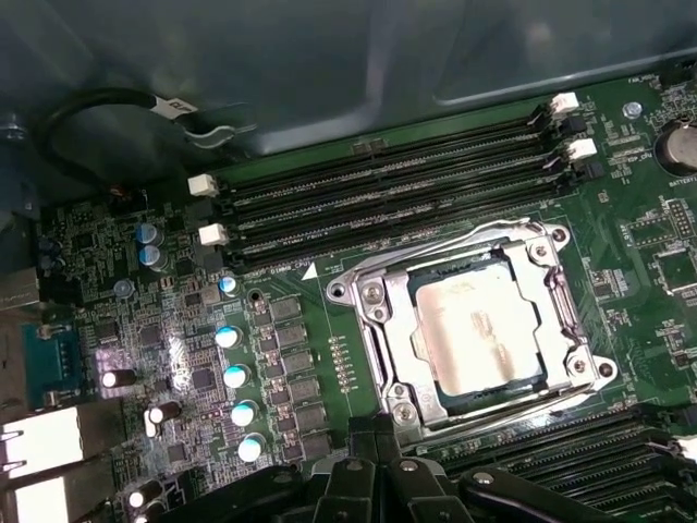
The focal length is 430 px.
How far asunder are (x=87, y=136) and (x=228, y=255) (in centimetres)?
5.9

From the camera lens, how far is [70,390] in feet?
0.521

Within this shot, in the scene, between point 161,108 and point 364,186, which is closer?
point 161,108

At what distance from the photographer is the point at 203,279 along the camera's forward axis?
0.563ft

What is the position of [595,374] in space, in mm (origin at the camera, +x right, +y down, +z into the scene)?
(95, 41, 163)

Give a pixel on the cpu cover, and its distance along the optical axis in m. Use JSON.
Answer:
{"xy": [545, 278], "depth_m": 0.169}

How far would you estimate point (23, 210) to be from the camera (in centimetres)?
13.3

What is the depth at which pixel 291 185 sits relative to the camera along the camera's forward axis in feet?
0.583

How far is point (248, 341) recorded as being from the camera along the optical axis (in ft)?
0.549

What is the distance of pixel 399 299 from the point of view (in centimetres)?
16.5

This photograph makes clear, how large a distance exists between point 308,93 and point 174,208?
0.072m

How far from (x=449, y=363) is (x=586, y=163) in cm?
9.3

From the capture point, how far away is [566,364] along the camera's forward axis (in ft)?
0.533

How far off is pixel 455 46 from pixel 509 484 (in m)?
0.134

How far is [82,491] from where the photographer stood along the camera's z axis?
0.453ft

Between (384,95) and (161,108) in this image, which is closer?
(161,108)

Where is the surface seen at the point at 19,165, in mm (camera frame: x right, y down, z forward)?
(-101, -31, 132)

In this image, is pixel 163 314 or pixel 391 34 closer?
pixel 391 34

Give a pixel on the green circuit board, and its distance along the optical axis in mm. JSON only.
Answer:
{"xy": [306, 361], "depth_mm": 160}
